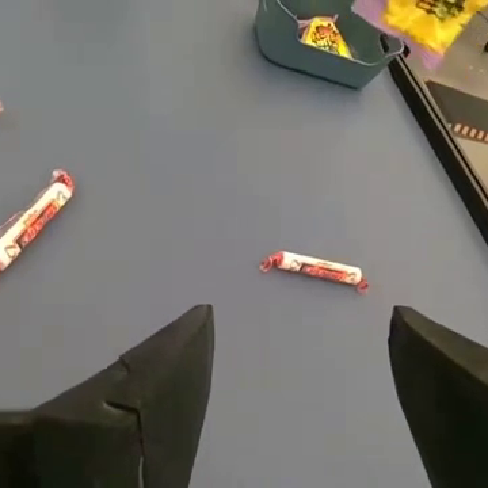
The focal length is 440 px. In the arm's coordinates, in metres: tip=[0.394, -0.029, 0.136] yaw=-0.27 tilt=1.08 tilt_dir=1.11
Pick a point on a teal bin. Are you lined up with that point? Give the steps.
Teal bin: pixel (326, 39)
Where the gripper would land if lowered vertically: (185, 458)
Offset right in the image ≈ 0.100 m
Offset up in the image ≈ 0.420 m
Image right, in the arm's axes = (cos(yaw), sin(yaw)) = (cos(-0.27), sin(-0.27)) = (0.964, -0.267)
Image up, in the arm's axes = (-sin(yaw), cos(yaw)) = (0.267, 0.964)
Move = offset right · image right + offset up · image up = 0.100 · (0.964, -0.267) + 0.420 · (0.267, 0.964) = (0.209, 0.378) m
Target = tip + move = (0.394, -0.029) + (0.209, 0.378) = (0.603, 0.349) m
Length of the move = √(0.209² + 0.378²) = 0.432 m
Lined up (within 0.02 m)? 0.432 ≥ 0.02, so no
